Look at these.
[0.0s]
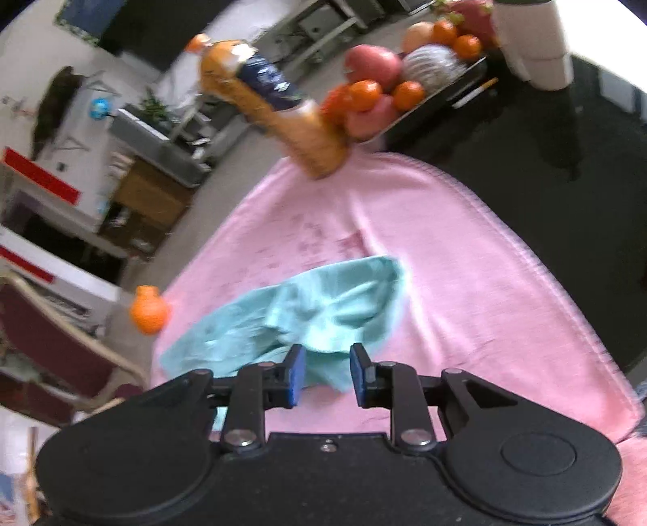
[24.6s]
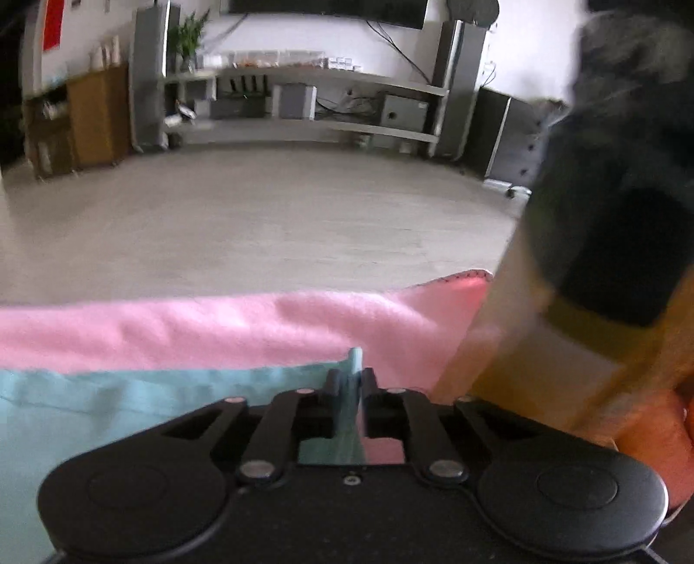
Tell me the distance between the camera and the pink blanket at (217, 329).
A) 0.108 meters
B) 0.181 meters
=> B) 0.181 meters
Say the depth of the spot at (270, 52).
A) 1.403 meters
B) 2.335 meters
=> A) 1.403 meters
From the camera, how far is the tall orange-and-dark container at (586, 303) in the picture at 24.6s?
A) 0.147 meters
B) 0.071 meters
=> B) 0.071 meters
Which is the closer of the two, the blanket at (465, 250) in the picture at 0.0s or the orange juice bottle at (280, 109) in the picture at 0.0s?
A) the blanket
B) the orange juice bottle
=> A) the blanket
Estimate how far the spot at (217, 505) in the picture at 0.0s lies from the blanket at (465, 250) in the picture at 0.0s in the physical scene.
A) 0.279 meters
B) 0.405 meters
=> A) 0.279 meters
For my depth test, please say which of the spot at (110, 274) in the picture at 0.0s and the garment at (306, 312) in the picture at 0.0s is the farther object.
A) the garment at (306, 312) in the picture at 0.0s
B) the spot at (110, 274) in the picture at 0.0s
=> B) the spot at (110, 274) in the picture at 0.0s
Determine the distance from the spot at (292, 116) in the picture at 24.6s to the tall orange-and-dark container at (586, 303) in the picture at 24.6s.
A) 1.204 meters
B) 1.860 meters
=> B) 1.860 meters
